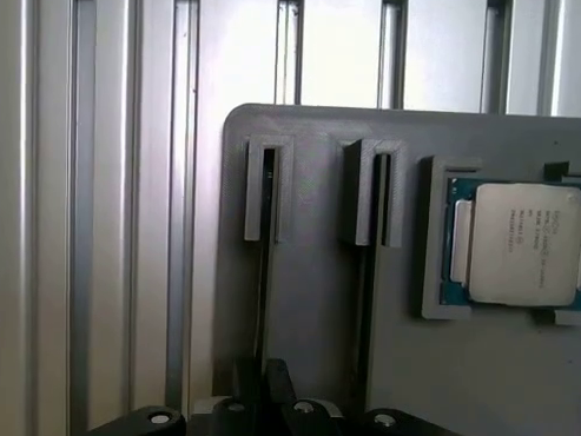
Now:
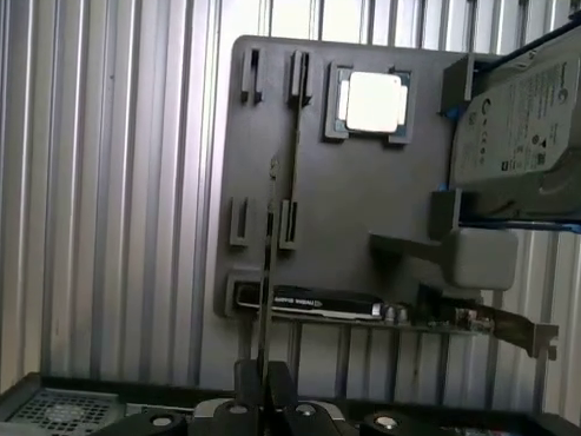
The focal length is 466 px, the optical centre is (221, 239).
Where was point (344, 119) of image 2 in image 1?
[463, 282]
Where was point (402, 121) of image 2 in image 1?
out of view
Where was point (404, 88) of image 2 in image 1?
out of view
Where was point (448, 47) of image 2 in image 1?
out of view
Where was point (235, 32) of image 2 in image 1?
[227, 93]
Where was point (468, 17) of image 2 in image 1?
out of view
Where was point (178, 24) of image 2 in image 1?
[113, 80]
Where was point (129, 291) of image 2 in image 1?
out of view
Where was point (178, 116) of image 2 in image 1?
[120, 263]
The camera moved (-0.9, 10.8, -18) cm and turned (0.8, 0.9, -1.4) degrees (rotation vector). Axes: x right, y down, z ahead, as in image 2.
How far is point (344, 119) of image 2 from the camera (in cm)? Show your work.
Match in image 1: (463, 282)
Lens distortion: small
Without the rotation = (463, 282) rotated by (-0.8, -0.9, 1.4) degrees = (453, 294)
Disparity in y = 294 - 119 = 175 px
Pixels from centre = 294 - 239 = 55 px
Depth = (focal length * move down - pixels from centre * move ahead) / disparity = (466 * 10.8 - 55 * (-18)) / 175 = (5032.8 - (-990)) / 175 = 6022.8 / 175 = 34.4 cm
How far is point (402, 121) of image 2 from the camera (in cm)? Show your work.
Match in image 1: out of view, so can't triangulate
Depth by eye ≈ 34.1 cm
